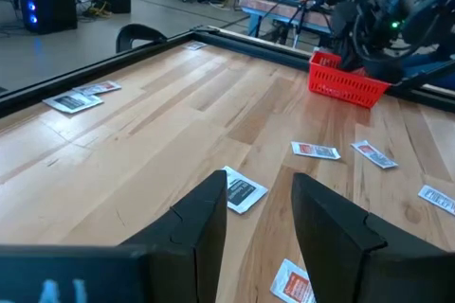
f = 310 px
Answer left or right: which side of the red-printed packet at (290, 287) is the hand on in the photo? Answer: Left.
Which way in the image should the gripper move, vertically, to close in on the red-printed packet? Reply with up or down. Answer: Down.
